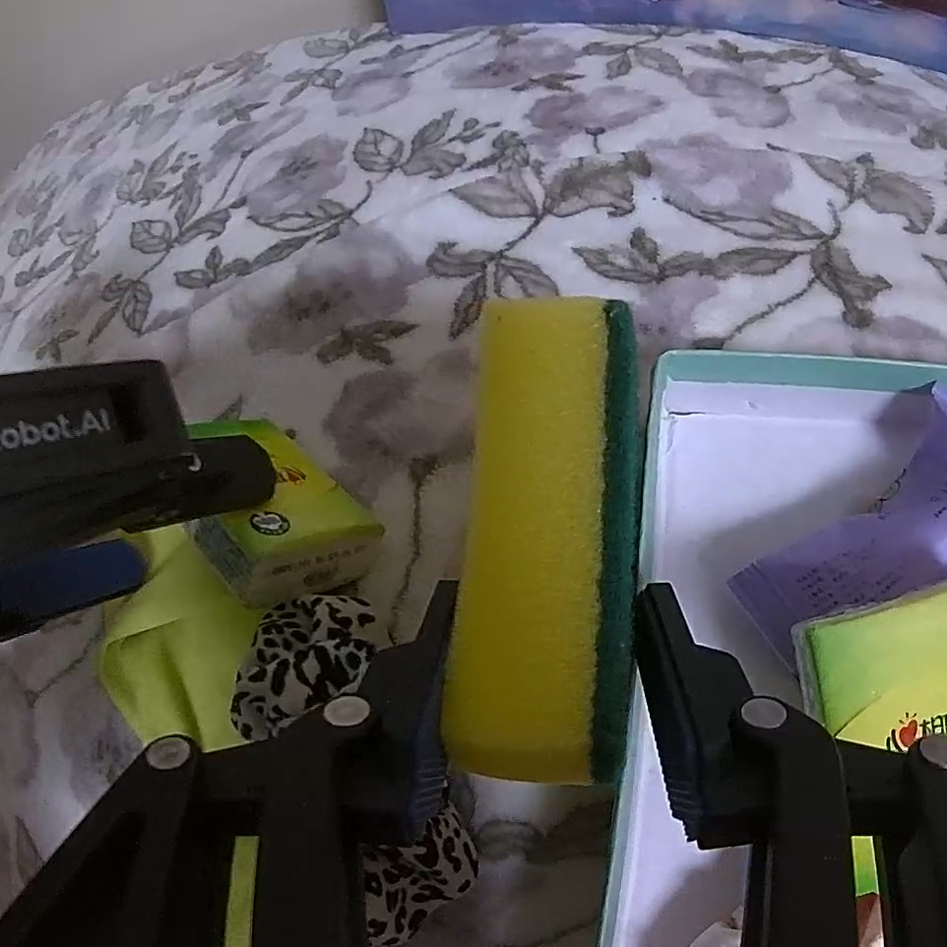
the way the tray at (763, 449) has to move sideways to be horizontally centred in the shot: left.
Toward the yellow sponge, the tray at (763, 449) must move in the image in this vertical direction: down.
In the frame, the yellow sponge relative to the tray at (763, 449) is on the left.
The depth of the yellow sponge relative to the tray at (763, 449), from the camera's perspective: closer.
